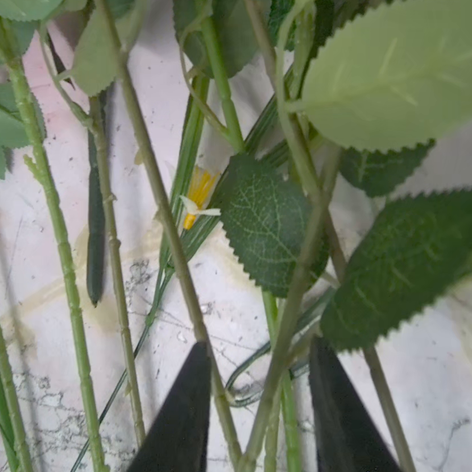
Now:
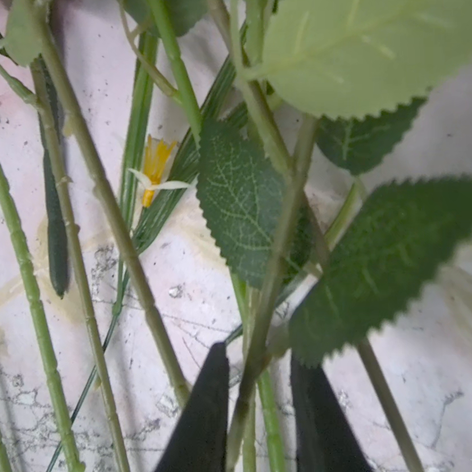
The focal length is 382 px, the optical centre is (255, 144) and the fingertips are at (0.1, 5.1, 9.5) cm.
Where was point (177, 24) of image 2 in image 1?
[228, 66]
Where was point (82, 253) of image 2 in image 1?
[121, 267]
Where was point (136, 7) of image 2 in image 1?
[193, 50]
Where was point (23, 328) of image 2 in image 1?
[53, 332]
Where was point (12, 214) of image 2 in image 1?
[61, 226]
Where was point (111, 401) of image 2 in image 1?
[138, 407]
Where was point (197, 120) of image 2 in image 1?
[242, 155]
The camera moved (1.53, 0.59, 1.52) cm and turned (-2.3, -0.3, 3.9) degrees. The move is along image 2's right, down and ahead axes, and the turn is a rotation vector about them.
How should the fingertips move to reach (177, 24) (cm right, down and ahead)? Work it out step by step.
Match in image 1: (228, 66)
Lens distortion: small
With the camera's turn undone = (228, 66) rotated by (2.3, 0.3, -3.9) degrees = (224, 52)
Shift in x = 224 − 177 = 47 px
Pixels from centre = 224 − 255 = -31 px
Depth = (focal length × move right − pixels from centre × move ahead) ÷ shift = (382 × 1.53 − (-31) × 1.52) ÷ 47 = (584.46 − (-47.12)) ÷ 47 = 631.58 ÷ 47 = 13.4 cm
Right of the camera ≈ -2.7 cm
Down from the camera ≈ -3.9 cm
Offset = (right, down, depth) − fingertips = (-2.7, -3.9, 13.4) − (0.1, 5.1, 9.5) = (-2.8, -9.0, 3.9) cm
Is that point where the fingertips would close? no
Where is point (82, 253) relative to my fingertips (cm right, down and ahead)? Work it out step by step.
Match in image 1: (121, 267)
Lens distortion: small
With the camera's turn undone = (121, 267) rotated by (2.3, 0.3, -3.9) degrees = (133, 259)
Shift in x = 133 − 82 = 51 px
Pixels from centre = 133 − 255 = -122 px
Depth = (focal length × move right − pixels from centre × move ahead) ÷ shift = (382 × 1.53 − (-122) × 1.52) ÷ 51 = (584.46 − (-185.44)) ÷ 51 = 769.9 ÷ 51 = 15.1 cm
Right of the camera ≈ -6.8 cm
Down from the camera ≈ 4.1 cm
Offset = (right, down, depth) − fingertips = (-6.8, 4.1, 15.1) − (0.1, 5.1, 9.5) = (-6.9, -1.0, 5.6) cm
Is that point where the fingertips would close? no
